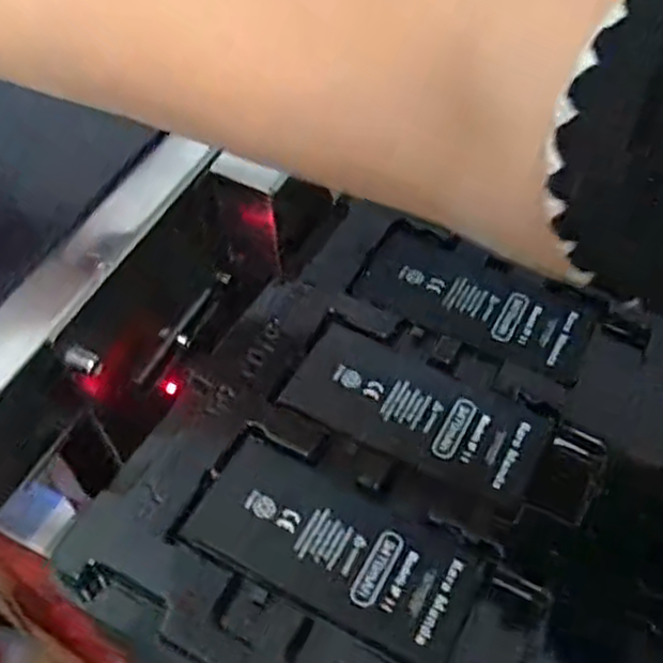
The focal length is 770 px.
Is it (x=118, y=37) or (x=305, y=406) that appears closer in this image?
(x=118, y=37)

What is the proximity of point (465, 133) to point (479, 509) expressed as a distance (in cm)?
14.0

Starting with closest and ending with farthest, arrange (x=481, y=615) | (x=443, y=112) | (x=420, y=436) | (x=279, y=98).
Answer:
(x=443, y=112)
(x=279, y=98)
(x=481, y=615)
(x=420, y=436)

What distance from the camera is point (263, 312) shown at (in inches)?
13.27

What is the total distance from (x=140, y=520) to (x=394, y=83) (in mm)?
172

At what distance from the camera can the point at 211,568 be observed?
10.47 inches

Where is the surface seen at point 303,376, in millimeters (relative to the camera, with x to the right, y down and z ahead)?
(-11, 18, 310)

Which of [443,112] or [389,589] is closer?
[443,112]

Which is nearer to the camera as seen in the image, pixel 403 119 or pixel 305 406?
pixel 403 119

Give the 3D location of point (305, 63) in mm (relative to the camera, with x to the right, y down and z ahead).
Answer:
(-7, -71, 204)

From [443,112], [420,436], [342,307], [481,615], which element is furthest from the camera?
[342,307]

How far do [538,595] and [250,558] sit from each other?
0.098 metres

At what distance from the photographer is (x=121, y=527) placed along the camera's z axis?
27.2 centimetres

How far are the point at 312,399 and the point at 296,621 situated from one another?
0.273 feet

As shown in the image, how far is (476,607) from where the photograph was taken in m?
0.257

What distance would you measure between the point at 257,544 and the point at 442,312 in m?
0.124

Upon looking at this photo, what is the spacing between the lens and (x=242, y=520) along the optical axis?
10.88 inches

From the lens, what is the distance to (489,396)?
30.3 centimetres

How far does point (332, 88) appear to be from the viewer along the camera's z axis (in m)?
0.206

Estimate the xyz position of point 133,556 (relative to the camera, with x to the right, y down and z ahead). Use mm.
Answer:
(-66, 76, 267)

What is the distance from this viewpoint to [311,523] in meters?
0.275

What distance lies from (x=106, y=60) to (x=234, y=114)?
4.1 cm

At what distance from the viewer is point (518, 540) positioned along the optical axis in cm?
26.7
